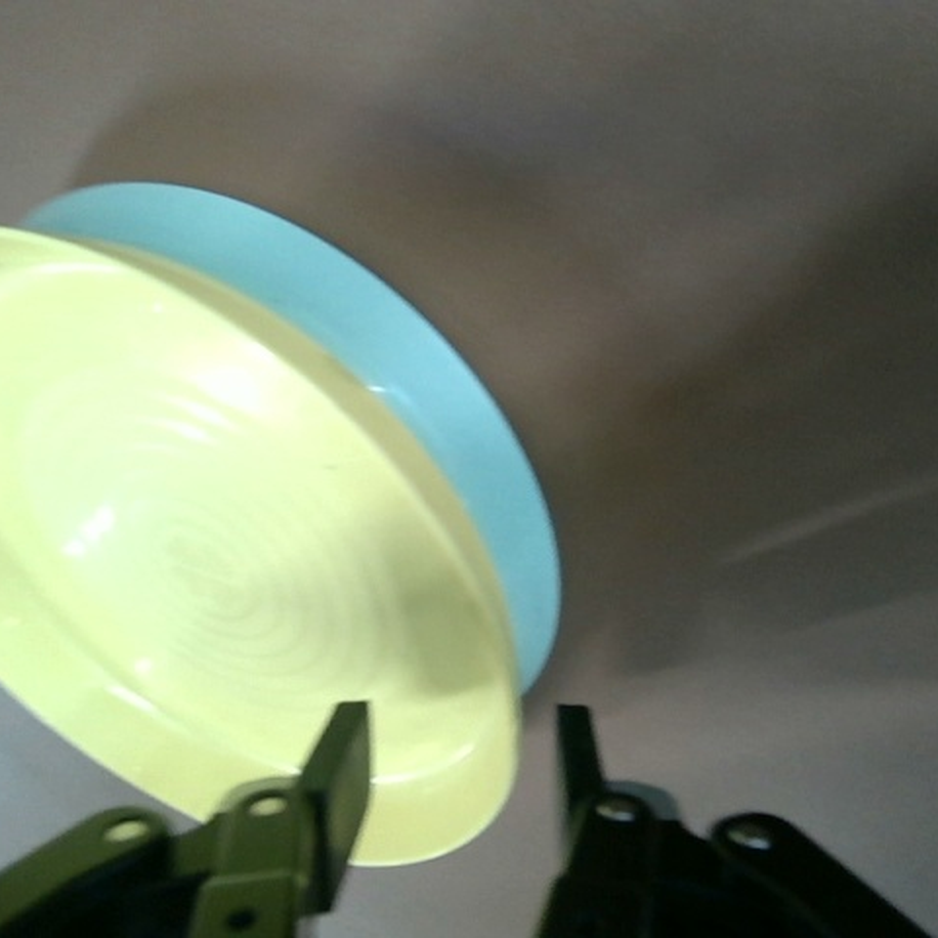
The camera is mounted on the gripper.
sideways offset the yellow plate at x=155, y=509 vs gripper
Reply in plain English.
I'd say 7.9 cm left.

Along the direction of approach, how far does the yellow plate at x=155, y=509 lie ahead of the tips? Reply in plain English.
Something like 3.1 cm.

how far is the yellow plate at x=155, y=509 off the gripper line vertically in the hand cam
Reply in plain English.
It's 4.7 cm up.

